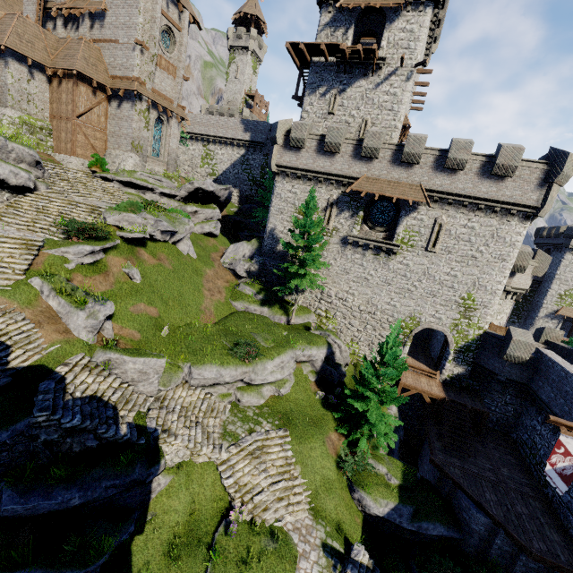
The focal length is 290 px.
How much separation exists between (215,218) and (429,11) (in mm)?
26479

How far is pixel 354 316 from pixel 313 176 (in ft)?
40.7

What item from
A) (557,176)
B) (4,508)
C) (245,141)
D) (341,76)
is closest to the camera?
(4,508)

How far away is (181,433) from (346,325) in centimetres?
1565

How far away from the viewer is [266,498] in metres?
13.6

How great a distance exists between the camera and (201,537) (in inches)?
457

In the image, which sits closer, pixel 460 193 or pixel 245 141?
pixel 460 193

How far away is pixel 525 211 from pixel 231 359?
22042 millimetres

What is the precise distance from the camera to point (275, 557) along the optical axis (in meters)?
11.7

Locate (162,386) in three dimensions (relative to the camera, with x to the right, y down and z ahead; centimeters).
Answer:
(-632, 509, 1459)

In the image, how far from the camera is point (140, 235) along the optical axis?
18.8 meters

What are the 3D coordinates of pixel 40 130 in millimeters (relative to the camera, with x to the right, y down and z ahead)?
(-20681, -13147, 24109)

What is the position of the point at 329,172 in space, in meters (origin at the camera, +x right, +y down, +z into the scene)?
(3.55, -9.34, 23.44)

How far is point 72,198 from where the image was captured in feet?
66.9

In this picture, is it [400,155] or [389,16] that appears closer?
[400,155]

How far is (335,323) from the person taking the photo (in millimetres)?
25031

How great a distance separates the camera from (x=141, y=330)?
16125 millimetres

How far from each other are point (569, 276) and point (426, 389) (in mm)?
42366

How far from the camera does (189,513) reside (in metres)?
12.2

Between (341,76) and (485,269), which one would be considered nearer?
(485,269)

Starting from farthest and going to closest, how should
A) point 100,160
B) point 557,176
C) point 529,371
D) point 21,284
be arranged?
point 100,160, point 529,371, point 557,176, point 21,284

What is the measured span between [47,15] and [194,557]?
43.7 metres

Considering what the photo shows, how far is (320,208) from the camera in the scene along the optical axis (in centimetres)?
2459
